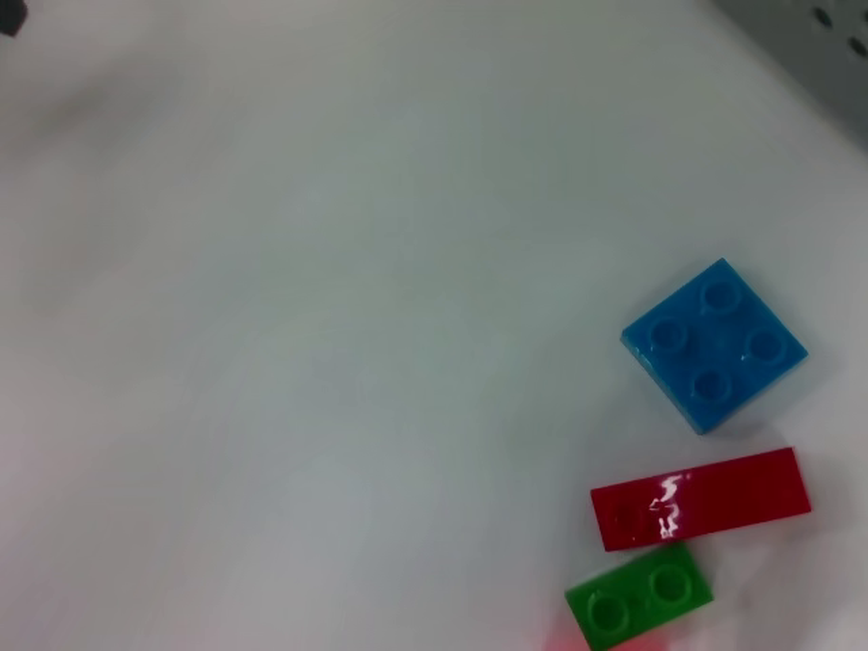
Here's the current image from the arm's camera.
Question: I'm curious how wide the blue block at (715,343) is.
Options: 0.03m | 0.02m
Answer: 0.03m

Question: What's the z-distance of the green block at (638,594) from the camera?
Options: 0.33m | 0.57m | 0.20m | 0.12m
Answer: 0.20m

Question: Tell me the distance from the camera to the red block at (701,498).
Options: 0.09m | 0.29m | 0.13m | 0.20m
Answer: 0.20m

